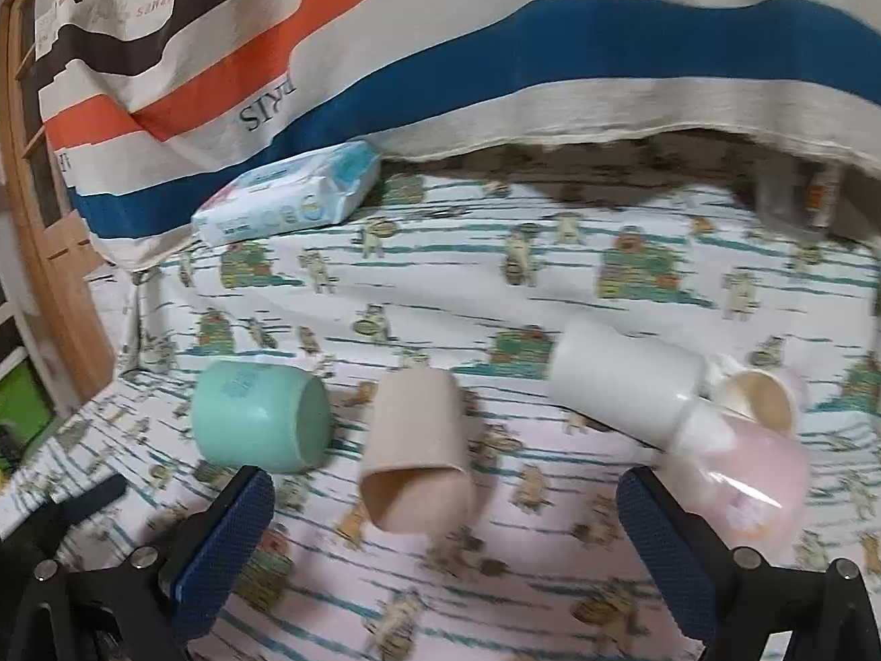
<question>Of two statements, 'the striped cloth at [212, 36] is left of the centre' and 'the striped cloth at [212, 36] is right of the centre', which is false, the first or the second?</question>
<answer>The second</answer>
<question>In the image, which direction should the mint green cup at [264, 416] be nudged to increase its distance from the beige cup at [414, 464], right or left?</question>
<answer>Left</answer>
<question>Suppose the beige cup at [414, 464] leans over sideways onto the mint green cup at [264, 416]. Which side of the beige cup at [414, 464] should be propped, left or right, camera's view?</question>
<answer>Left</answer>
